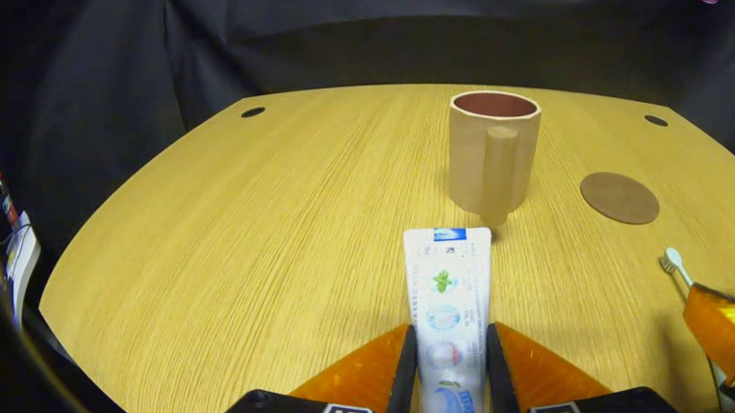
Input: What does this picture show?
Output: A gripper with orange fingers holds a white printed package over a light wooden table, with a mug and a toothbrush also on the table and dark fabric behind it.
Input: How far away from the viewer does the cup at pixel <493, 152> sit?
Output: It's 6.7 inches away.
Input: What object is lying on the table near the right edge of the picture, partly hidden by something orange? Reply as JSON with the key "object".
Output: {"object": "toothbrush"}
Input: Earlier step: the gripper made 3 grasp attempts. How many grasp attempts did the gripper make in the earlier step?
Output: 3 attempts
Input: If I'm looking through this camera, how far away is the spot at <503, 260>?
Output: About 7.8 inches from the camera.
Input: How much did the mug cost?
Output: Can't tell from the photo.
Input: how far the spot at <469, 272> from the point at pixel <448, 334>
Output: I'd say 1.4 inches.
